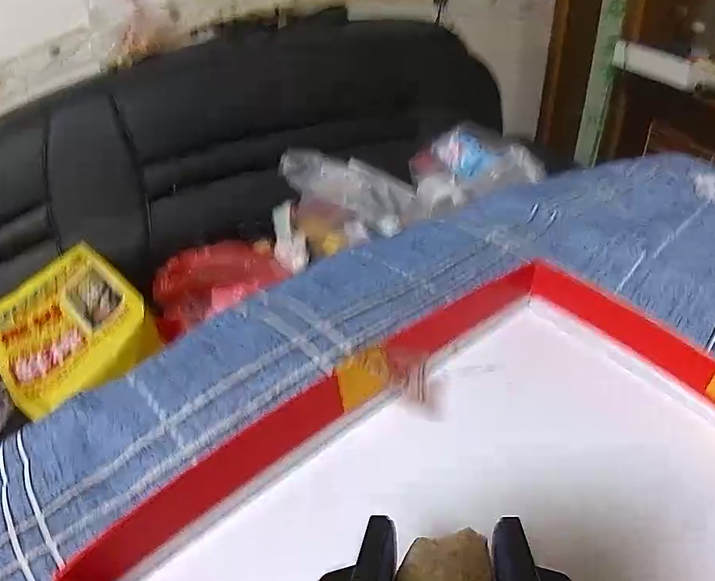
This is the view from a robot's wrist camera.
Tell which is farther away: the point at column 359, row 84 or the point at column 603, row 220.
the point at column 359, row 84

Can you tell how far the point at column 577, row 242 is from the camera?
12.3 in

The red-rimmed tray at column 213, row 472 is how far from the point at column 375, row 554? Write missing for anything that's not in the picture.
3.1 in

